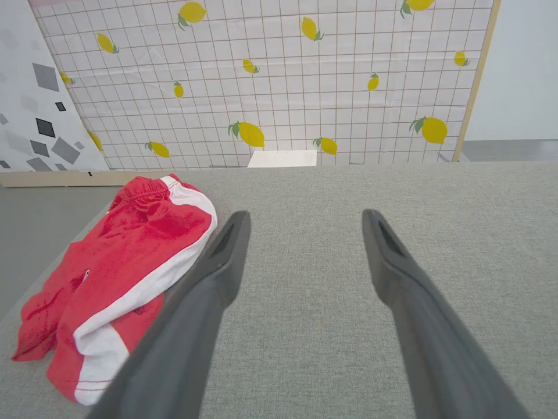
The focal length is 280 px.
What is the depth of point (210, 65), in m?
0.812
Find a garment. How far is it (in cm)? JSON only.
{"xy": [88, 316], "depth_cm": 20.6}
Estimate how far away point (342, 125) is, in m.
0.893
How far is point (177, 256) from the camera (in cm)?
25.7
